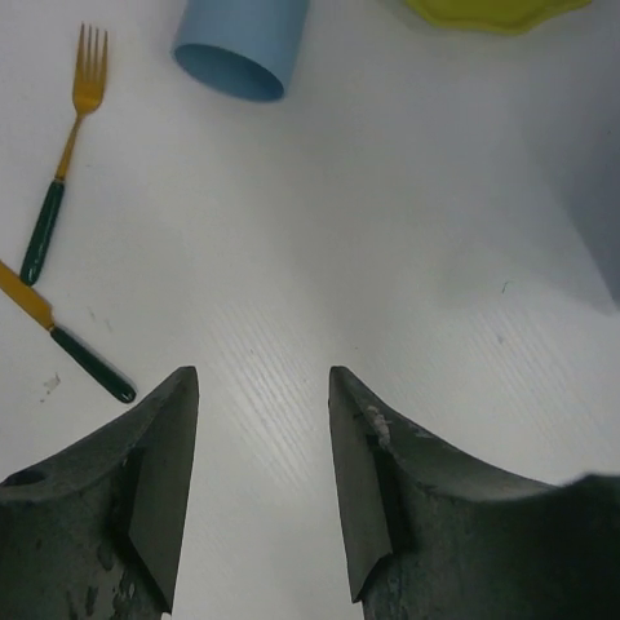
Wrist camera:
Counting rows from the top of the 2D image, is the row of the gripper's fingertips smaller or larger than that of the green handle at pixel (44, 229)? The row number is larger for the gripper's fingertips.
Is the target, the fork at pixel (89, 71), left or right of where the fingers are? Relative to my fingers, the fork at pixel (89, 71) is on my left.
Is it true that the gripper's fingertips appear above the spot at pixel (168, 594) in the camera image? Yes.
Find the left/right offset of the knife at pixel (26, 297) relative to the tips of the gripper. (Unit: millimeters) Lining my fingers up with the knife at pixel (26, 297) takes a sideways move of 185 millimeters to the left.
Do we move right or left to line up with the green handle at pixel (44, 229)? In the photo, the green handle at pixel (44, 229) is found to the left of the gripper.
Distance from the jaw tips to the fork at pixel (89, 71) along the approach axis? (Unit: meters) Projected onto the approach axis, the distance from the fingertips to the fork at pixel (89, 71) comes to 0.288 meters.
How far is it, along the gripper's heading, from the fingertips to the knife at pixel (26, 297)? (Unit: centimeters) The remaining forward travel before the fingers are even with the knife at pixel (26, 297) is 17.7 centimeters.
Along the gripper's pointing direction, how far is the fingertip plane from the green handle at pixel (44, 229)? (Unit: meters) The remaining forward travel before the fingers are even with the green handle at pixel (44, 229) is 0.208 meters.
